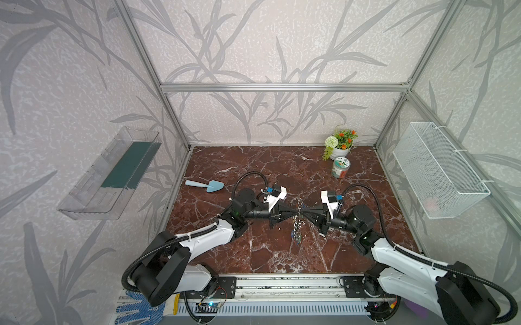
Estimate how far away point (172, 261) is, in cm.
42.7
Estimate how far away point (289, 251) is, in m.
0.840
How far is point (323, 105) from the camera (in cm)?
107.9
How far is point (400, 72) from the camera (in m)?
0.939
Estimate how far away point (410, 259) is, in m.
0.509
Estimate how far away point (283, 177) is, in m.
1.090
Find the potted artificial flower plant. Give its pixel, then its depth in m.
(339, 144), 1.062 m
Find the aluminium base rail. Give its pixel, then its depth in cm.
(335, 296), 74.6 cm
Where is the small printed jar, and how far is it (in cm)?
(340, 165), 103.5 cm
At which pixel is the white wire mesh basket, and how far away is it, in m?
(439, 188), 0.798 m
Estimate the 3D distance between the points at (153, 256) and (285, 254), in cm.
53.0
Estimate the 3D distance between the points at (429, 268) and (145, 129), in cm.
110.9
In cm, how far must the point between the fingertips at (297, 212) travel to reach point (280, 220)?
6.7
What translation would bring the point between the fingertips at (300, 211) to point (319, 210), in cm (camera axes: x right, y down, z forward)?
6.0, -0.9, -3.2
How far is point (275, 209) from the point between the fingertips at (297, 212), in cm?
9.1
